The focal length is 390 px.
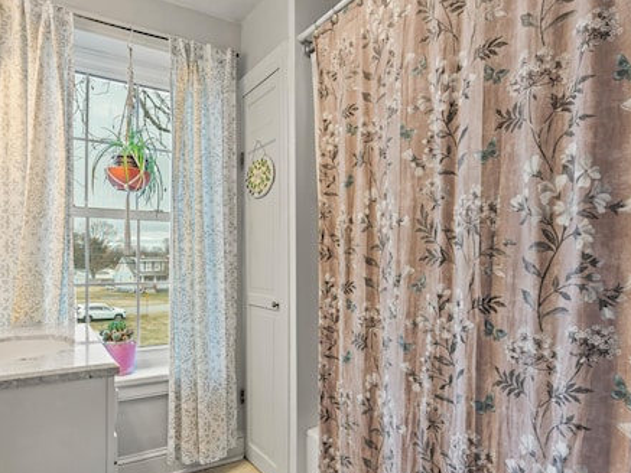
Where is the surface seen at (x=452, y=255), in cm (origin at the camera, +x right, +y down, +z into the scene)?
(41, 6, 120)

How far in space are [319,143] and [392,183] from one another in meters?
0.52

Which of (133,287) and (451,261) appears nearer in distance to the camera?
(451,261)

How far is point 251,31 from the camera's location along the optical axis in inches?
93.4

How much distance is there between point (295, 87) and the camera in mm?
1945

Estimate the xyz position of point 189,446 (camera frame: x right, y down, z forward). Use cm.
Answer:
(-71, 118, 206)

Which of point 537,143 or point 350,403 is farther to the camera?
point 350,403

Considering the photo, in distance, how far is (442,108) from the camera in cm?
123

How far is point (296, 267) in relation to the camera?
1.89 m

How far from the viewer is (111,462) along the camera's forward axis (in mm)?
1144

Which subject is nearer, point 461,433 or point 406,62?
point 461,433

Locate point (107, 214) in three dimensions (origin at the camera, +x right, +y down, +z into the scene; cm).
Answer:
(-126, -13, 226)

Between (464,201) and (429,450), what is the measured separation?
779mm

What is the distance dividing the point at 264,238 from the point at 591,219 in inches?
61.0

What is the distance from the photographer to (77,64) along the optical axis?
2.19 m

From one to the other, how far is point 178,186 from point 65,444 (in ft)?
4.60

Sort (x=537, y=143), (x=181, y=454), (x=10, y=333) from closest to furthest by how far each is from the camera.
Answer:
(x=537, y=143) < (x=10, y=333) < (x=181, y=454)

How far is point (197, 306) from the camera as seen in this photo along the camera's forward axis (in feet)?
7.00

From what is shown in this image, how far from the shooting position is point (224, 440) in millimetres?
2140

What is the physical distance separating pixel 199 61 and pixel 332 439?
84.0 inches

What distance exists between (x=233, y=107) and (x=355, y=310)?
1.47 m

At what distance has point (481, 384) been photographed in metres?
1.08

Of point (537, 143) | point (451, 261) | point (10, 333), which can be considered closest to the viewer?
point (537, 143)
